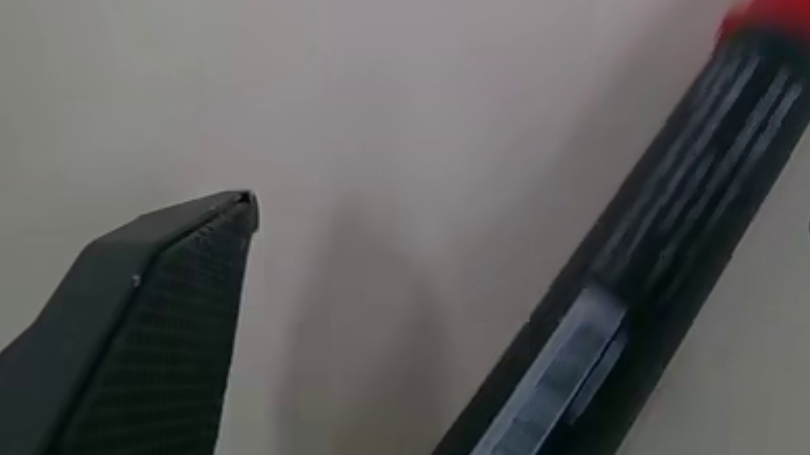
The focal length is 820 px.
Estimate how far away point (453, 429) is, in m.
0.104
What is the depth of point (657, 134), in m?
0.122
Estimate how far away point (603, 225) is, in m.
0.114
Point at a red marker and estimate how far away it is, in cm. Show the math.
Location: (640, 269)
Edge pixels: (592, 228), (705, 298)
Size in pixels = sqrt((705 - 592)^2 + (298 - 228)^2) = 133 px
Real size: about 1.8 cm
Depth = focal length * real size / size in pixels = 820 * 1.8 / 133 = 11.1 cm
